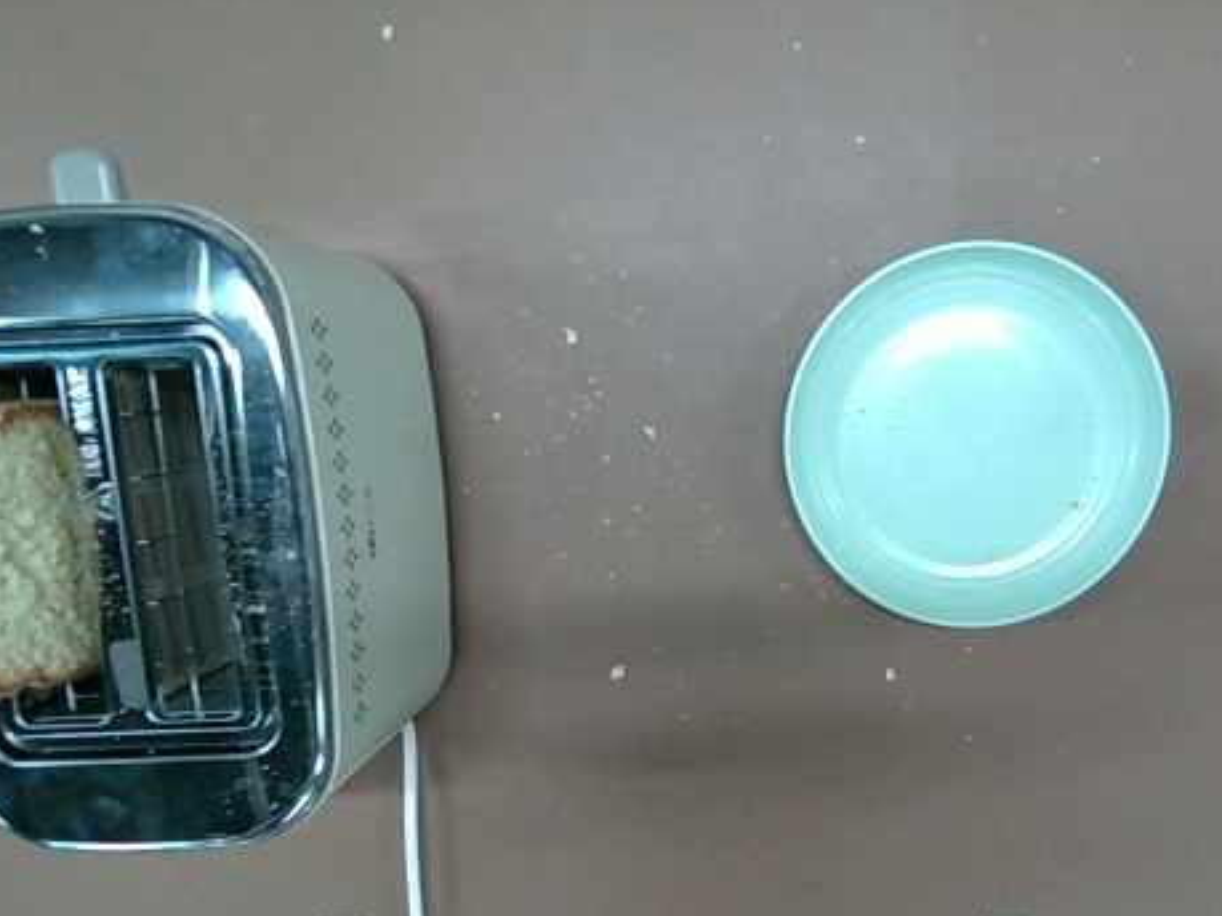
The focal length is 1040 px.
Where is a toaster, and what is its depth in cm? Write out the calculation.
Location: (238, 374)
Opposite edges: (134, 203), (216, 845)
Apparent size = √((216 − 134)² + (845 − 203)²) = 647 px
True size ≈ 24.3 cm
Distance = focal length × true size ÷ apparent size = 1040 × 24.3 ÷ 647 = 39.1 cm
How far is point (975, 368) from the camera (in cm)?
54.1
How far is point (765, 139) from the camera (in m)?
0.528
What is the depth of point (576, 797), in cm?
59.1
